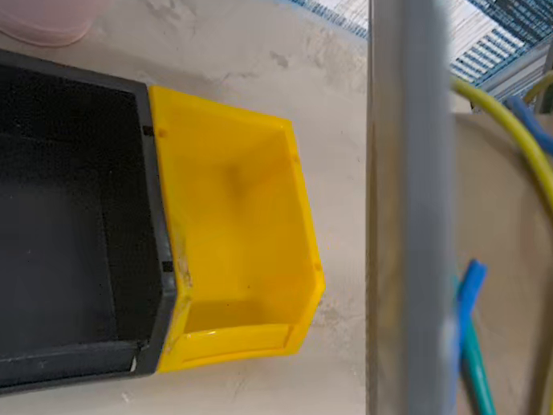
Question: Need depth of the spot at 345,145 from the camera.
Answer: 63.1 centimeters

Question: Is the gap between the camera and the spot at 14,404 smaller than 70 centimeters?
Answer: yes

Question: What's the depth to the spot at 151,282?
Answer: 37.4 centimeters

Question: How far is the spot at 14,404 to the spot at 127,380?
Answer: 6.7 centimeters

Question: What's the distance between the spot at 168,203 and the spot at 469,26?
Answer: 55.8 centimeters

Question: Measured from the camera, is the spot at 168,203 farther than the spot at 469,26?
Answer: no

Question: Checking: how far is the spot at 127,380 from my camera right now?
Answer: 40.7 centimeters

